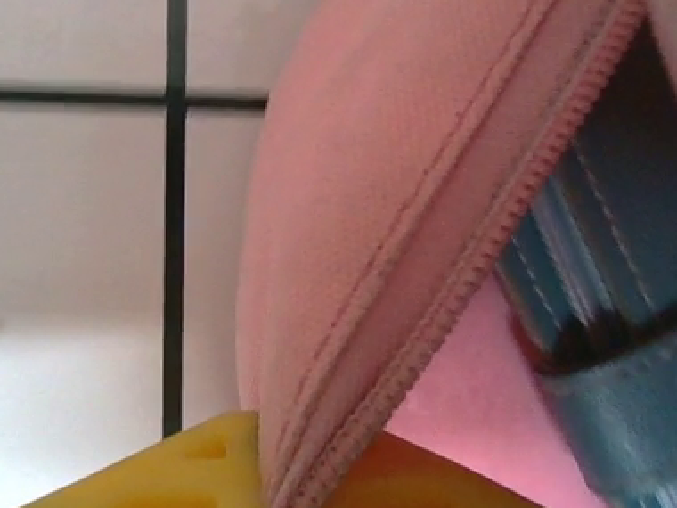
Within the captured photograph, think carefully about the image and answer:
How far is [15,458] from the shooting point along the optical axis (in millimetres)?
132

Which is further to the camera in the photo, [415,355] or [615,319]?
[615,319]

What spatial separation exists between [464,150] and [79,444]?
0.340 ft

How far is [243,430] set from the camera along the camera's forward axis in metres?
0.084

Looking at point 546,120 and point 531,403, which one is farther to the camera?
point 531,403

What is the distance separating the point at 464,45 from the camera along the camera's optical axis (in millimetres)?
69

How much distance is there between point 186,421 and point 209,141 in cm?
5.6

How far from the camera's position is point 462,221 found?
0.066 metres

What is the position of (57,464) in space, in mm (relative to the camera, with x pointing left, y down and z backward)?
(54, 41, -134)

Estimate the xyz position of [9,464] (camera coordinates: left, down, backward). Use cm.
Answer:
(6.3, 4.0, -13.2)

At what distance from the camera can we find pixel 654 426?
0.438ft

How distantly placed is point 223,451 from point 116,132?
7.4 centimetres

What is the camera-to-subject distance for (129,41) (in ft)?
0.426

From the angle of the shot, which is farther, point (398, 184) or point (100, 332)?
point (100, 332)

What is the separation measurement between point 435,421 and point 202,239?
0.058m

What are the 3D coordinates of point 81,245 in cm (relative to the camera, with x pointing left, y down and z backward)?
(4.9, -0.2, -13.1)

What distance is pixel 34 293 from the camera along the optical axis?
13.0 centimetres

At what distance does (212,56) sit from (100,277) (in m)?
0.048

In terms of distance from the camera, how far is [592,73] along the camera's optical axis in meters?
0.067

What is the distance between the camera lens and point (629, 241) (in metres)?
0.131

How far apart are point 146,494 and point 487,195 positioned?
4.4 centimetres
